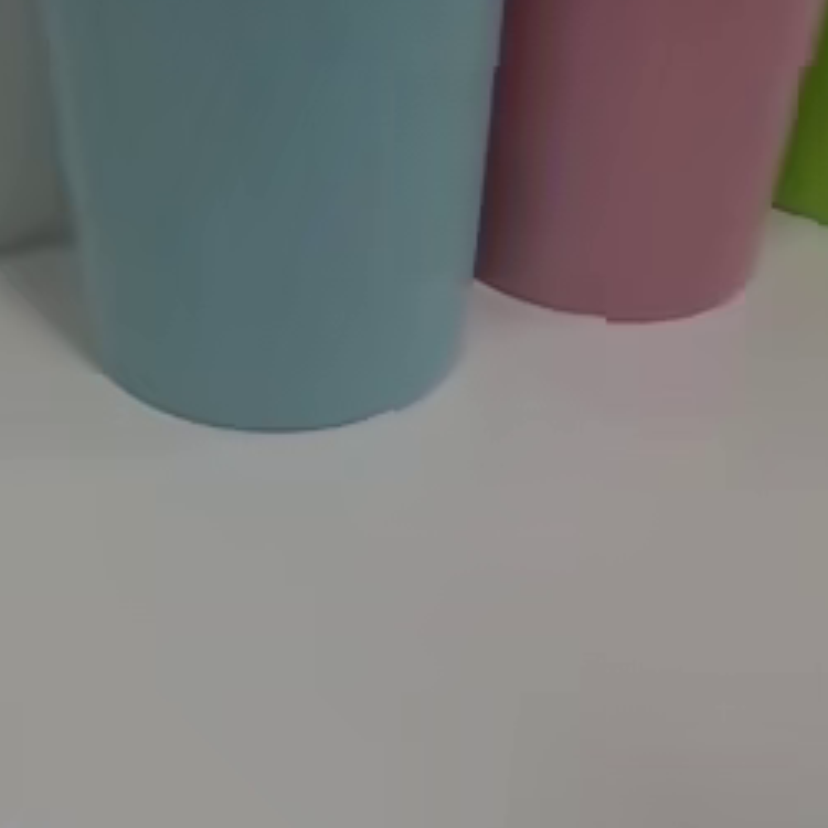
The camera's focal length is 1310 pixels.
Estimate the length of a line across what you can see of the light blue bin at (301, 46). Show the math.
True span ≈ 14.5 cm
Opposite edges: (47, 21), (495, 66)
Span in pixels = √((495 - 47)² + (66 - 21)²) = 450 px
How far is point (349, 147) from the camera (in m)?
0.414
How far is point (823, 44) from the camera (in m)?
0.606
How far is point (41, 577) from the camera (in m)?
0.409
